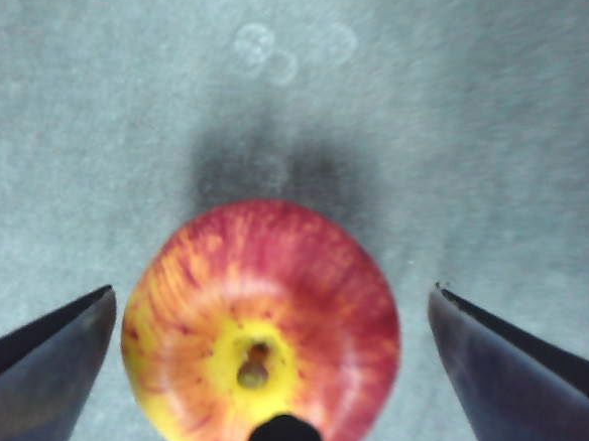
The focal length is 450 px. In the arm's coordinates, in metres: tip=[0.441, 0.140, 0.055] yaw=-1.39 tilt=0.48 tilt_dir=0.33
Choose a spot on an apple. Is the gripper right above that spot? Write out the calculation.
Apple: at (260, 314)
Where the gripper would land: (277, 297)
Offset right in the picture: about -0.003 m
Offset up in the picture: about -0.003 m
Picture right, in the arm's axes = (cos(yaw), sin(yaw)) = (cos(-1.39), sin(-1.39)) = (0.180, -0.984)
Picture up, in the arm's axes = (-sin(yaw), cos(yaw)) = (0.984, 0.180)
Move = offset right * picture right + offset up * picture up = -0.003 * (0.180, -0.984) + (-0.003) * (0.984, 0.180) = (-0.003, 0.002) m
Goal = tip + move = (0.441, 0.140) + (-0.003, 0.002) = (0.438, 0.142) m
Length of the move = sqrt((-0.003)^2 + 0.002^2) = 0.004 m
Lined up (within 0.02 m)? 0.004 < 0.02, so yes
